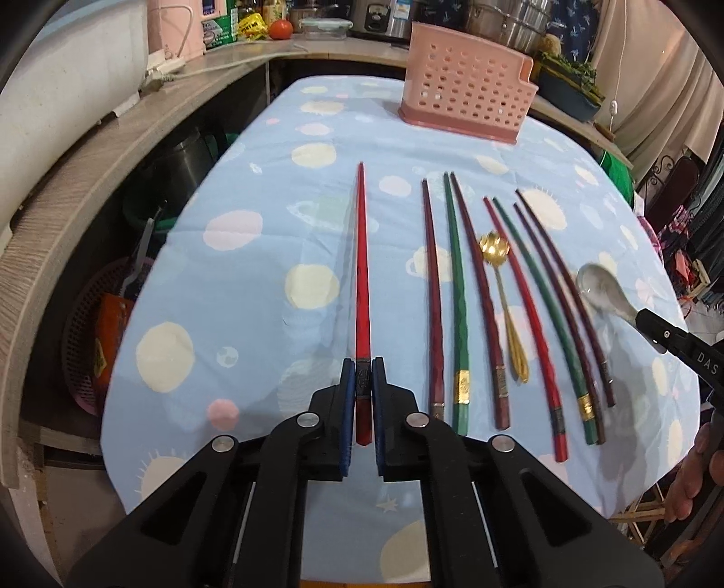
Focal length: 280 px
What depth would a depth sensor at the camera report for the red chopstick at <361, 272>?
roughly 0.173 m
Please compute the straight-line distance between point <512, 411> and the red chopstick at <361, 272>.
roughly 0.132 m
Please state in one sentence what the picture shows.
The picture shows a black gripper above a cloth-covered table on which chopsticks and other utensils are laid out in a kitchen-like setting.
Farther one, point <533, 312> or point <241, 190>?
point <241, 190>
i need the depth for the worktop at <254, 281>
roughly 0.173 m
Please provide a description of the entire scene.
A table covered with a light blue patterned cloth holds a row of red, green and dark chopsticks, together with a gold spoon and a pink perforated container. A black gripper extends from the bottom of the view, while a hand-held device on the right is positioned at a silver spoon. A curved counter with various kitchen items runs along the left side and behind the table.
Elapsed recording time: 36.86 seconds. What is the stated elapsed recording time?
36.86 seconds
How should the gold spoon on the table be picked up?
It should be grasped gently by its slender handle and lifted straight up, without disturbing the sticks beside it.
